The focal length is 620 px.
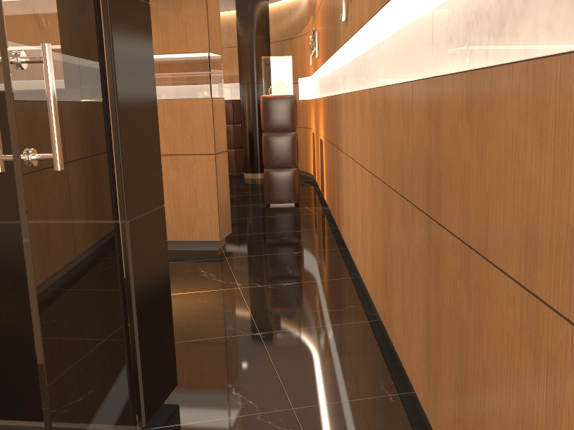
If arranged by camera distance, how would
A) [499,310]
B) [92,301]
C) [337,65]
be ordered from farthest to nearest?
[337,65] → [92,301] → [499,310]

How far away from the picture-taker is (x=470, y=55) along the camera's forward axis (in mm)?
1794

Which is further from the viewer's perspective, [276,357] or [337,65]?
[337,65]

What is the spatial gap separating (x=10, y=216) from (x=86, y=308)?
2.55 ft

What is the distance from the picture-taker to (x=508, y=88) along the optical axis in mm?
1483

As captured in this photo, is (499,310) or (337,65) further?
(337,65)

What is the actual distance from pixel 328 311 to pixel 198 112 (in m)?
2.54

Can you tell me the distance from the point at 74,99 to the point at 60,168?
0.44m

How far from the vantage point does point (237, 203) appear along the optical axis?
8963 mm

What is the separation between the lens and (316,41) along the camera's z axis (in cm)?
849

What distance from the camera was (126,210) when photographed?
2474 millimetres

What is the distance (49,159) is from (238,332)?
93.9 inches

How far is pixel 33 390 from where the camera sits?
2.69m

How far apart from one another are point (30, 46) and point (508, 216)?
4.26 ft

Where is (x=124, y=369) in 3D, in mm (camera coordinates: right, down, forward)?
(-634, 602, 2442)

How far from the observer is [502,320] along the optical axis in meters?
1.57

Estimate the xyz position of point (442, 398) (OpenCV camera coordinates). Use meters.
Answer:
(0.56, 0.67, 2.24)

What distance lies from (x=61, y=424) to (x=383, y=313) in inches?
85.5

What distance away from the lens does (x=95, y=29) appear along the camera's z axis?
2242 mm

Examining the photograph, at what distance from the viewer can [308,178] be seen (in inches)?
458

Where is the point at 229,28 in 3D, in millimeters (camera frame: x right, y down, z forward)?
(-1203, -3932, 13252)

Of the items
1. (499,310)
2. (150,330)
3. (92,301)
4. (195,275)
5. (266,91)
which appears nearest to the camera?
(499,310)

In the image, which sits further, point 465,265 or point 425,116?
point 425,116
